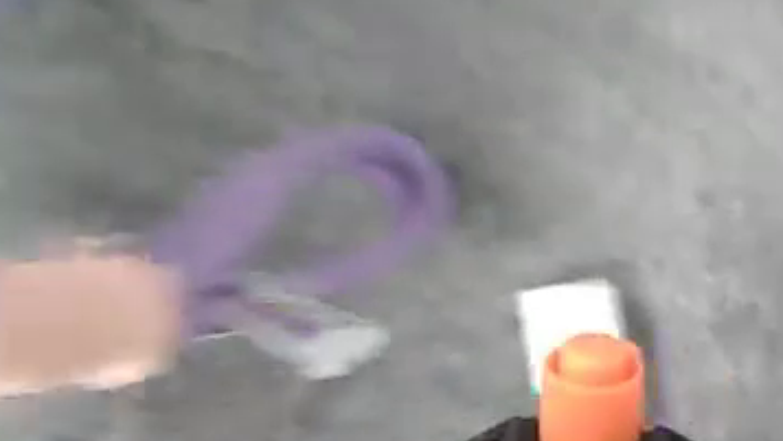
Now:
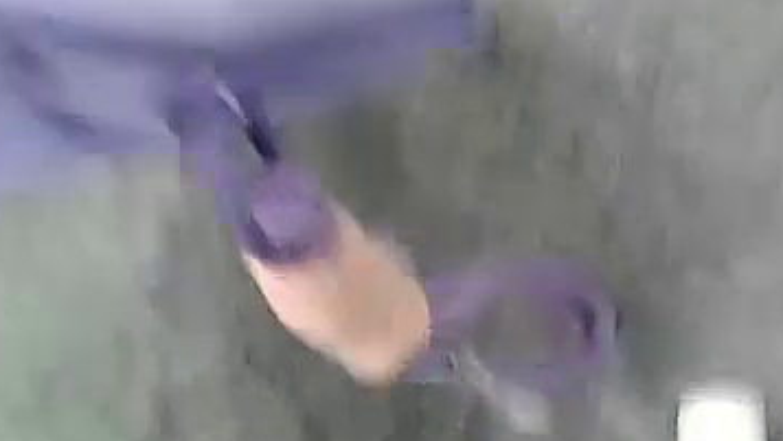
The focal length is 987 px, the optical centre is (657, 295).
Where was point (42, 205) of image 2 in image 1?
out of view
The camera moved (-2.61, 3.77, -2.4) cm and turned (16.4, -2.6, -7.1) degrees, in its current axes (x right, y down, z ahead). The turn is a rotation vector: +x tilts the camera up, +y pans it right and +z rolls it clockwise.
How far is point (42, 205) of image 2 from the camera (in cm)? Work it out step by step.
Match in image 1: out of view, so can't triangulate
Estimated depth ~ 26.1 cm
